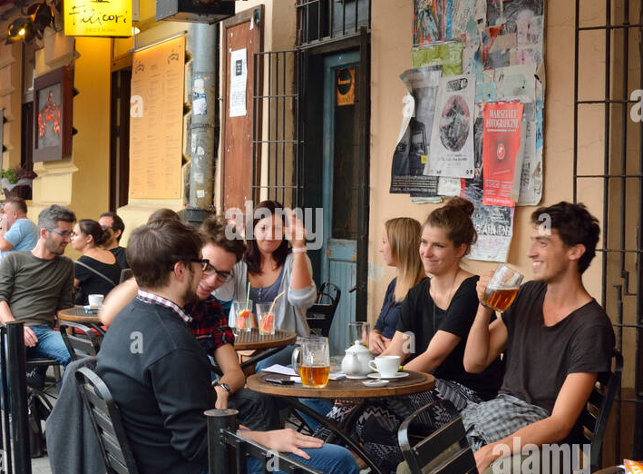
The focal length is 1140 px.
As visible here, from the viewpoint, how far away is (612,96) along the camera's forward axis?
5429 mm

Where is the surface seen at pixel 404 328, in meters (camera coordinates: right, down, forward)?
(0.40, 0.44, 5.51)

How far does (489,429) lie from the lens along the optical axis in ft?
14.9

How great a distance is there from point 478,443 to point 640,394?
108cm

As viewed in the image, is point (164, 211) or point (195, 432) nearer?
point (195, 432)

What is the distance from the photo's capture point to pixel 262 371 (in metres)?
5.08

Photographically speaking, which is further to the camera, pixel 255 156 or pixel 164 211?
pixel 255 156

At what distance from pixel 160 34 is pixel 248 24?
2129mm

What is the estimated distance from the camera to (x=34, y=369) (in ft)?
23.9

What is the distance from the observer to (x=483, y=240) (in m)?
6.31

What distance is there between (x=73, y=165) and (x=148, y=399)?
9712 millimetres

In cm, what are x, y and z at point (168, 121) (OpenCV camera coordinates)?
(-143, -108, 1062)

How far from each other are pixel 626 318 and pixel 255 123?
4.16 meters

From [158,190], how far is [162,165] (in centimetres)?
24

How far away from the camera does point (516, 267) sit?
612cm

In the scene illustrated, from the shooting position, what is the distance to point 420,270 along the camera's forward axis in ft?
19.3

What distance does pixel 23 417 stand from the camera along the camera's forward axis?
14.0 ft

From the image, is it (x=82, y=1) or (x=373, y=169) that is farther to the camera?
(x=82, y=1)

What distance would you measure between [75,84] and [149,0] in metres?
2.48

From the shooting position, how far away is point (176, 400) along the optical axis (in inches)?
146

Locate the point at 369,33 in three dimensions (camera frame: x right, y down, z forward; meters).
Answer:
(0.32, -1.36, 7.68)

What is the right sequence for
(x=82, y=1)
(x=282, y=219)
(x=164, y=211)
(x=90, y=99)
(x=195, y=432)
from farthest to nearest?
(x=90, y=99)
(x=82, y=1)
(x=282, y=219)
(x=164, y=211)
(x=195, y=432)

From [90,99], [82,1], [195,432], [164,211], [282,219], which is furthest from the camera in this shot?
[90,99]
